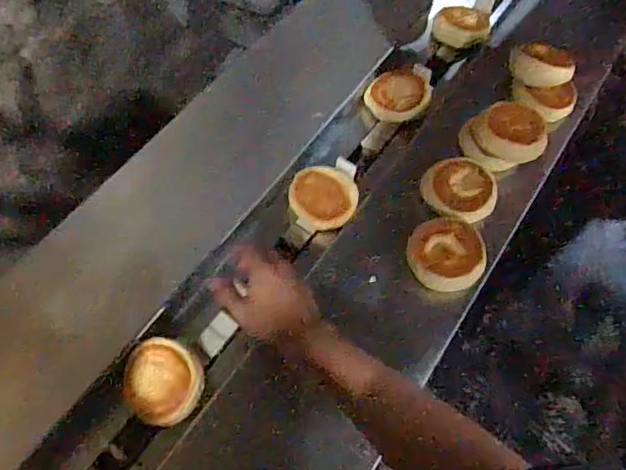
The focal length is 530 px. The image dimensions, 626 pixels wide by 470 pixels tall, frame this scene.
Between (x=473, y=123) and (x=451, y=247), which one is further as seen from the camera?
(x=473, y=123)

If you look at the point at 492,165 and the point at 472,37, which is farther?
the point at 472,37

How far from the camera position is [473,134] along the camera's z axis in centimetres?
67.9

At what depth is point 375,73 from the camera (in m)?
0.778

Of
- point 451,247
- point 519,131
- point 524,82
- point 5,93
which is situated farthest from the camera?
point 5,93

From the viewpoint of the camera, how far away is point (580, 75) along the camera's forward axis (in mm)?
765

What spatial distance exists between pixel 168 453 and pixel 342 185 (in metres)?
0.352

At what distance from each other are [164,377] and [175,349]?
30 millimetres

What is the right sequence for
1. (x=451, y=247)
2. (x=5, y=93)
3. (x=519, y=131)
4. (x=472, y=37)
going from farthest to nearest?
(x=5, y=93), (x=472, y=37), (x=519, y=131), (x=451, y=247)

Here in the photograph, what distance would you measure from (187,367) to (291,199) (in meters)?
0.244

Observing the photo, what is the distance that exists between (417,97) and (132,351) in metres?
0.505

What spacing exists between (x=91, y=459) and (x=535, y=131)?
2.010 feet

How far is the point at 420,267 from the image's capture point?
58.7 centimetres

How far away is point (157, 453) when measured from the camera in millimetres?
520

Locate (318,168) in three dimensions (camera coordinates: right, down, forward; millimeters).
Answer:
(6, -83, 667)

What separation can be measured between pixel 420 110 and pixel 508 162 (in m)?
0.155

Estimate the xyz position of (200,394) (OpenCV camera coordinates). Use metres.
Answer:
(-0.116, 0.165, 0.542)

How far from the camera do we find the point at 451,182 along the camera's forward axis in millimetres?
632

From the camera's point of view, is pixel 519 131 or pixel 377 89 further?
pixel 377 89

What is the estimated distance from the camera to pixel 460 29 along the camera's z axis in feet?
2.707

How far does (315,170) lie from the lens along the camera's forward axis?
0.662m

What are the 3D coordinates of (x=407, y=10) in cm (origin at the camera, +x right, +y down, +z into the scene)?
(15.3, -36.4, 86.8)

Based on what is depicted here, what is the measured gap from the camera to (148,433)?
0.533 meters
